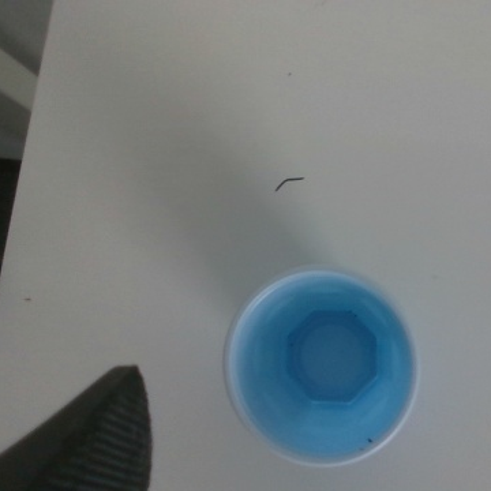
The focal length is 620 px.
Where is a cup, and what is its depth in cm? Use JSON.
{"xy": [319, 362], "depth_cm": 30.7}
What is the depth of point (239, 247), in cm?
32.4
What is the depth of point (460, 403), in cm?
30.2
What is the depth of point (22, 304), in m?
0.327
